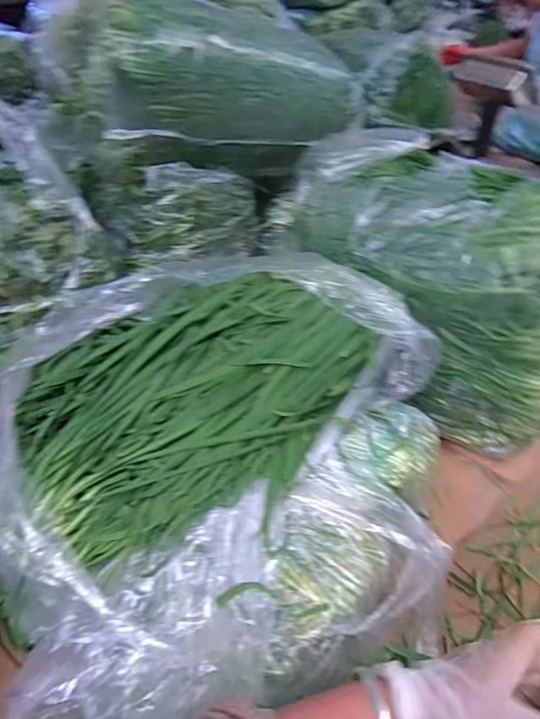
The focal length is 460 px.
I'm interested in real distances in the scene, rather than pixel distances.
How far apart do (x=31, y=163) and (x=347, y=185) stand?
0.534 m

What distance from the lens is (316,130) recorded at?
94.3cm

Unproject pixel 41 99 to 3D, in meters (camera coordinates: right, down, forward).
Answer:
(-0.500, -0.570, 1.007)

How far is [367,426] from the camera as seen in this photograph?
0.635m

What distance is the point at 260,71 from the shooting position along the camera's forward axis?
2.691 ft

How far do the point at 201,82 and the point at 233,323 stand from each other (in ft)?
1.471

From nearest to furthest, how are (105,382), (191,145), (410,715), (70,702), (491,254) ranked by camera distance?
(410,715), (70,702), (105,382), (491,254), (191,145)

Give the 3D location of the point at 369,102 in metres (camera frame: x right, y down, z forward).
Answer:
(0.402, -1.040, 1.875)

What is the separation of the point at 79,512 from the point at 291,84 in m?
0.809

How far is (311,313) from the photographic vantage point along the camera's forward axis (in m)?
0.631

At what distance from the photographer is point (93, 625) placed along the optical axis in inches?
18.65

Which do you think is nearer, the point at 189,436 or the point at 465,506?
the point at 189,436

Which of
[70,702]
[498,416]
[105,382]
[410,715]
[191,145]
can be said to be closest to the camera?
[410,715]

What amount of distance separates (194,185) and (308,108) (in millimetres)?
290

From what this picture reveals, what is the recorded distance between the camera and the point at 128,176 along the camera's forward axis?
0.849 meters

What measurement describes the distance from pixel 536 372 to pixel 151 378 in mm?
554

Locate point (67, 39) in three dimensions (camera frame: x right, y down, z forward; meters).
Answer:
(-0.345, -0.546, 0.786)

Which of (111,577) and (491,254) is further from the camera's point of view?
(491,254)

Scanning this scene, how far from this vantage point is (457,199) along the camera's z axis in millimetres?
711

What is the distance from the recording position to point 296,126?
36.12 inches

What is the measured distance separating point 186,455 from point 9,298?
1.501 feet

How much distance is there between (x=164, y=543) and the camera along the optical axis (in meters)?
0.514

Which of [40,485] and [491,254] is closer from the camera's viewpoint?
[40,485]
